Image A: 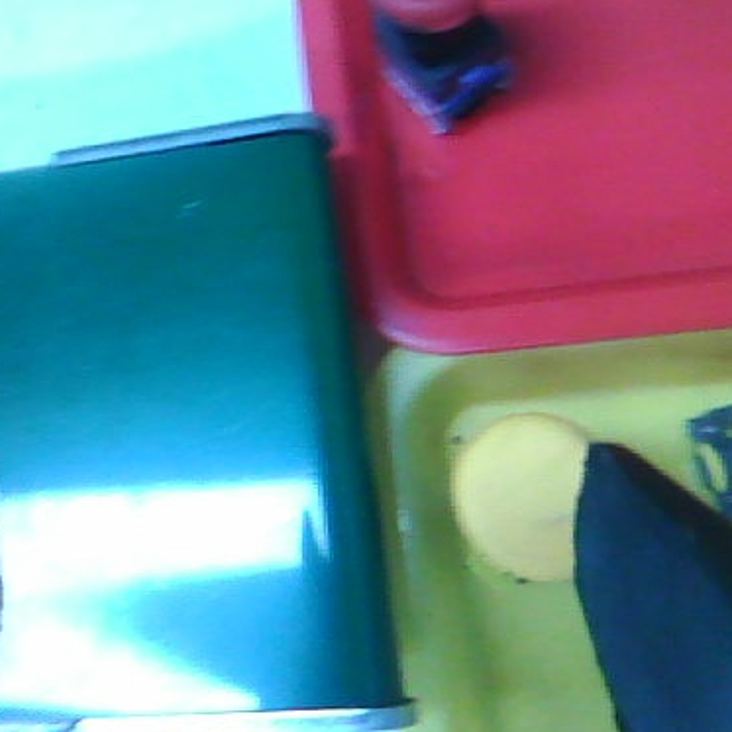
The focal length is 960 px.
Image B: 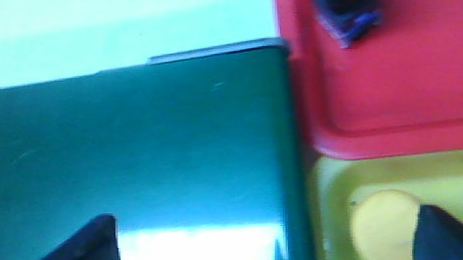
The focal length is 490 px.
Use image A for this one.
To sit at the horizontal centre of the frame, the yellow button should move left.
